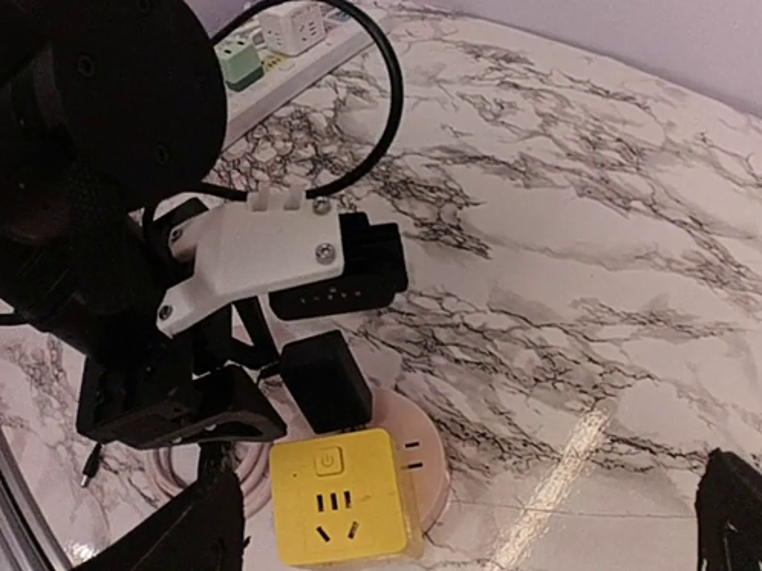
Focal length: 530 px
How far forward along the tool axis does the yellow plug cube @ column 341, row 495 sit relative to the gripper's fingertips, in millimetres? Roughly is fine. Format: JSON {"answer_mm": 76}
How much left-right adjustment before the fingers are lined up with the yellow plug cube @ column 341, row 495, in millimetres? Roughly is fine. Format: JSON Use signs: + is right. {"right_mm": -53}
